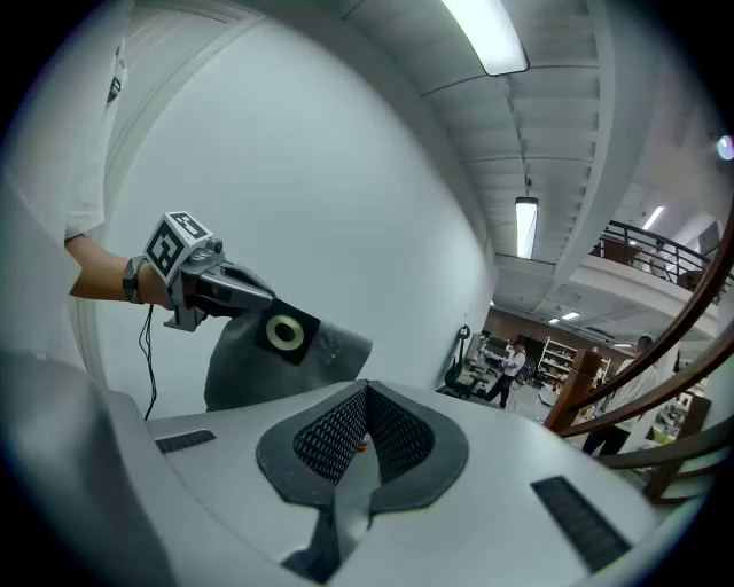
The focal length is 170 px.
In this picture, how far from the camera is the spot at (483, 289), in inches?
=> I'd estimate 101.2 inches.
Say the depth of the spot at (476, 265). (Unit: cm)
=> About 199.8 centimeters.
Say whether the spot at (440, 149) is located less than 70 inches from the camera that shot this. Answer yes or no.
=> Yes
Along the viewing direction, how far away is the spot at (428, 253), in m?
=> Roughly 1.179 meters from the viewpoint.
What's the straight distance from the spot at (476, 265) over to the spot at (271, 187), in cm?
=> The distance is about 228.4 centimeters.
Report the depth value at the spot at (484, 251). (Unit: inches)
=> I'd estimate 84.6 inches.
